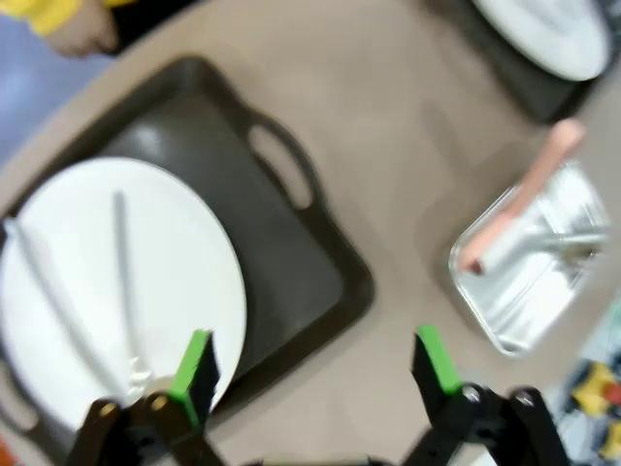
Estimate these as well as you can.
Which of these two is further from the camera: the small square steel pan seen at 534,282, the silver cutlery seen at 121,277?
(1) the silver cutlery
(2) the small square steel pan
(2) the small square steel pan
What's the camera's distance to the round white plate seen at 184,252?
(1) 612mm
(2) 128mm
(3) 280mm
(3) 280mm
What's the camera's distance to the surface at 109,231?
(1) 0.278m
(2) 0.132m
(1) 0.278m
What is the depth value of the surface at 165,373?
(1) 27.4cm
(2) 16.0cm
(1) 27.4cm
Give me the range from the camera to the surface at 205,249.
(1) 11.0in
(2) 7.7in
(1) 11.0in
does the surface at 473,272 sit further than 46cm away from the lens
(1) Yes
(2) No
(2) No
